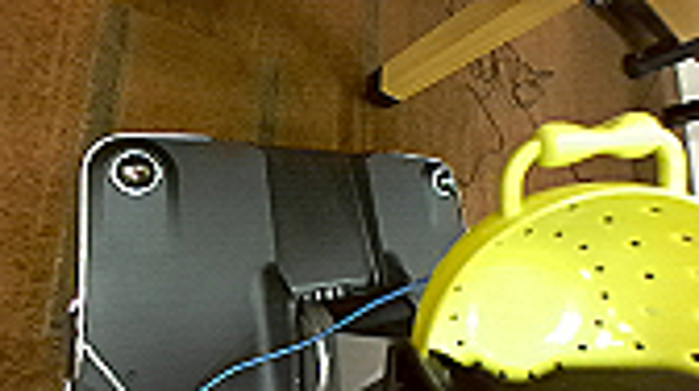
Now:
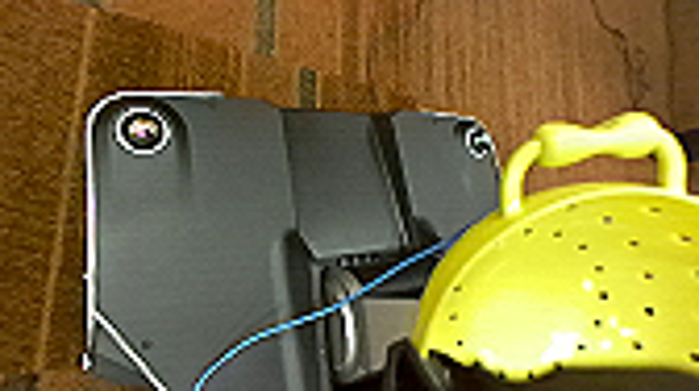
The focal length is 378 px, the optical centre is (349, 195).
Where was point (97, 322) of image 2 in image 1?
[85, 352]
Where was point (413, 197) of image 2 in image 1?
[384, 234]
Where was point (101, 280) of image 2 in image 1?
[91, 313]
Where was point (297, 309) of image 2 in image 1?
[274, 343]
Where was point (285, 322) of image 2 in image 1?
[262, 355]
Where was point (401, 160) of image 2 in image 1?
[373, 198]
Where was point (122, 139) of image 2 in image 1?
[118, 180]
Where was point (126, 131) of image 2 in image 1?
[121, 172]
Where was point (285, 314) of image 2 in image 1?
[262, 347]
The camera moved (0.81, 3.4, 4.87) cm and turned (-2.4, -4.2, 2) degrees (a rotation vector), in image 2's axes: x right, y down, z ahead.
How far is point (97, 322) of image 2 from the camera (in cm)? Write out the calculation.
In image 1: (85, 352)
Lens distortion: small
With the camera's turn undone = (85, 352) rotated by (2.4, 4.2, -2) degrees = (133, 335)
Shift in x = 133 − 97 = 36 px
Pixels from centre = 133 − 349 = -216 px
Depth = (focal length × move right − pixels from centre × move ahead) / shift = (378 × 0.81 − (-216) × 4.87) / 36 = (306.18 − (-1051.92)) / 36 = 1358.1 / 36 = 37.7 cm
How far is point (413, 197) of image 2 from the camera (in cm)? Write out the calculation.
In image 1: (384, 234)
Lens distortion: small
With the camera's turn undone = (384, 234) rotated by (2.4, 4.2, -2) degrees = (413, 217)
Shift in y = 217 − 197 = 20 px
Pixels from centre = 217 − 195 = 22 px
Depth = (focal length × move down − pixels from centre × move ahead) / shift = (378 × 3.4 − 22 × 4.87) / 20 = (1285.2 − 107.14) / 20 = 1178.06 / 20 = 58.9 cm
